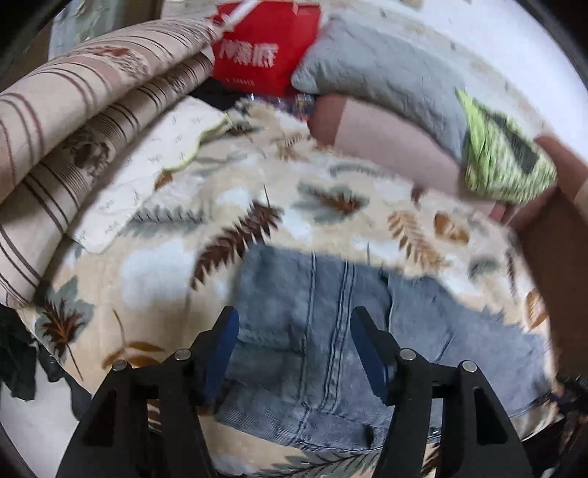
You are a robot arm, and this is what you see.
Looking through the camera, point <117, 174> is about 27.4 cm away.
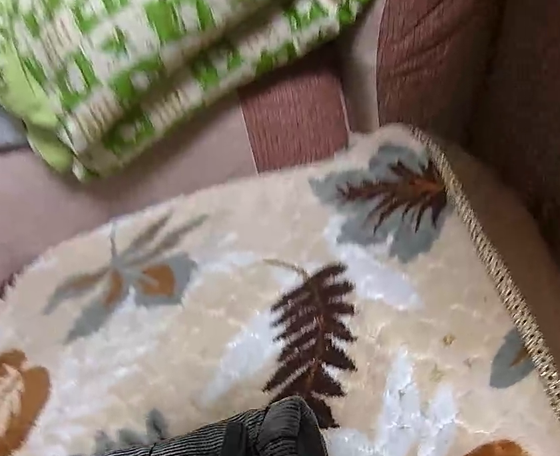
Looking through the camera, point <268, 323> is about 27.3 cm away.
